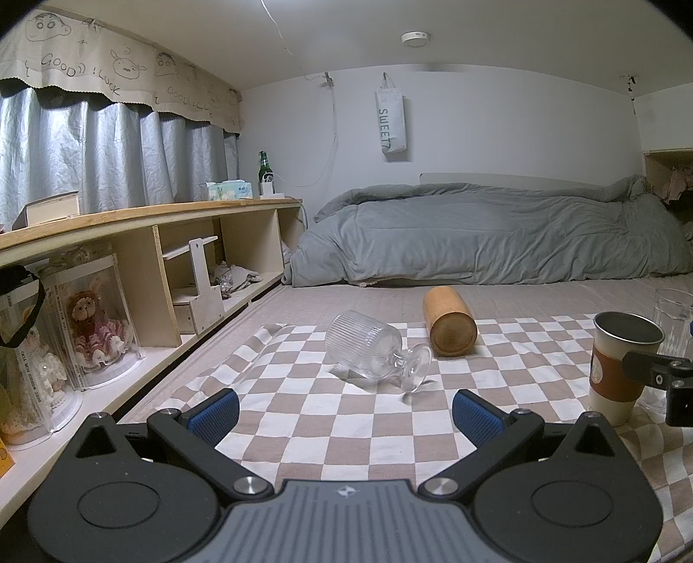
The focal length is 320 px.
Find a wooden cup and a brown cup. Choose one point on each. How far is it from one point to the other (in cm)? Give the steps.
Wooden cup: at (451, 325), depth ≈ 43.6 cm
Brown cup: at (622, 331), depth ≈ 25.8 cm
Offset in the image plane ≈ 15.7 cm
Depth offset = 43.6 - 25.8 = 17.8 cm
Straight-line distance = √(offset in the image plane² + depth offset²) = √(15.7² + 17.8²) = 23.7 cm
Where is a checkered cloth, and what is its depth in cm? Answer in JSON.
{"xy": [311, 421], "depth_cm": 33.8}
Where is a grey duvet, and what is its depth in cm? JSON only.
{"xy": [463, 233], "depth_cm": 110.1}
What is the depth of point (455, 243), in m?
1.09
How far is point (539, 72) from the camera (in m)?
1.07
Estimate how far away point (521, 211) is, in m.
1.17
